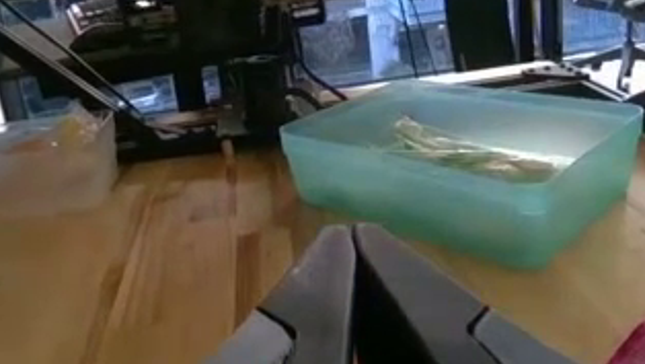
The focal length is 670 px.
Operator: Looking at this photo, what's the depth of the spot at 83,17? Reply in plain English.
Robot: Relative to the camera, the spot at 83,17 sits at a depth of 50.3 inches.
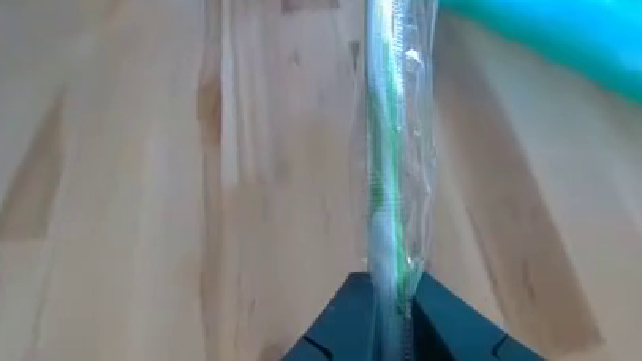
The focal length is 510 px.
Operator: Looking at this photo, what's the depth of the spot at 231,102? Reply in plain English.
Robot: Relative to the camera, the spot at 231,102 sits at a depth of 13.1 inches.
